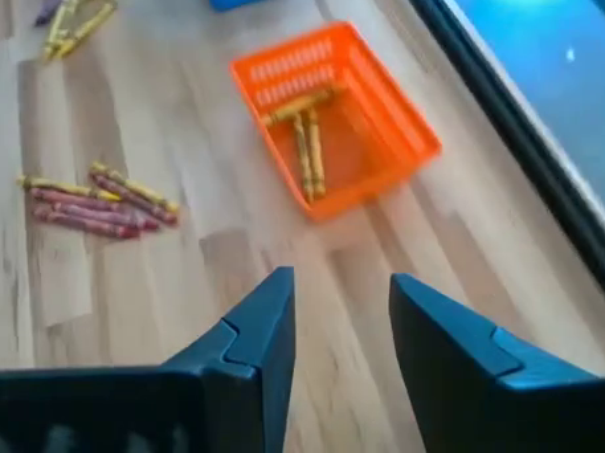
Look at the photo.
Sliding the red crayon at (x=117, y=232) over to the yellow crayon at (x=314, y=142) would move it in the image in this vertical direction: up.
To place the red crayon at (x=117, y=232) at the orange basket at (x=379, y=139), the robot would have to move it horizontally to the right in the image.
The horizontal direction the yellow crayon at (x=314, y=142) must move in the image to reach the red crayon at (x=117, y=232) is left.
In this shot, the vertical image direction of the red crayon at (x=117, y=232) with respect to the orange basket at (x=379, y=139) is down.
